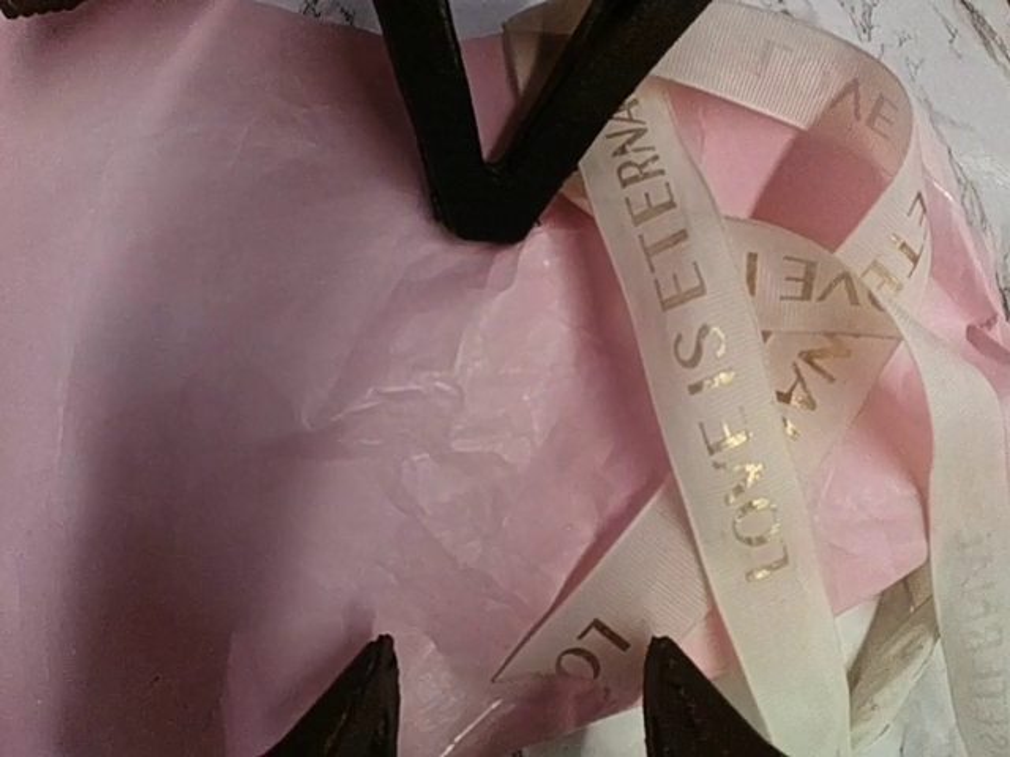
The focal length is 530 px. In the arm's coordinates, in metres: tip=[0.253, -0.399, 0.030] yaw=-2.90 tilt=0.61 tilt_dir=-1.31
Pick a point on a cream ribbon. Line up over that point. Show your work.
Cream ribbon: at (714, 283)
Where the gripper would land: (520, 654)
Error right in the picture ≈ 0.037 m
Error up in the picture ≈ 0.070 m
Picture right, in the arm's axes = (cos(yaw), sin(yaw)) = (cos(-2.90), sin(-2.90)) = (-0.971, -0.239)
Picture up, in the arm's axes = (-sin(yaw), cos(yaw)) = (0.239, -0.971)
Move = error right · picture right + error up · picture up = 0.037 · (-0.971, -0.239) + 0.070 · (0.239, -0.971) = (-0.019, -0.077) m
Goal = tip + move = (0.253, -0.399) + (-0.019, -0.077) = (0.234, -0.476) m
Length of the move = √((-0.019)² + (-0.077)²) = 0.079 m
Lined up to begin with (within 0.02 m)? 0.079 ≥ 0.02, so no
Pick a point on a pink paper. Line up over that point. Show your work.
Pink paper: at (310, 425)
Where the gripper would land: (520, 654)
Error right in the picture ≈ -0.041 m
Error up in the picture ≈ 0.047 m
Picture right, in the arm's axes = (cos(yaw), sin(yaw)) = (cos(-2.90), sin(-2.90)) = (-0.971, -0.239)
Picture up, in the arm's axes = (-sin(yaw), cos(yaw)) = (0.239, -0.971)
Move = error right · picture right + error up · picture up = -0.041 · (-0.971, -0.239) + 0.047 · (0.239, -0.971) = (0.051, -0.036) m
Goal = tip + move = (0.253, -0.399) + (0.051, -0.036) = (0.304, -0.435) m
Length of the move = √(0.051² + (-0.036)²) = 0.062 m
Lined up to begin with (within 0.02 m)? 0.062 ≥ 0.02, so no
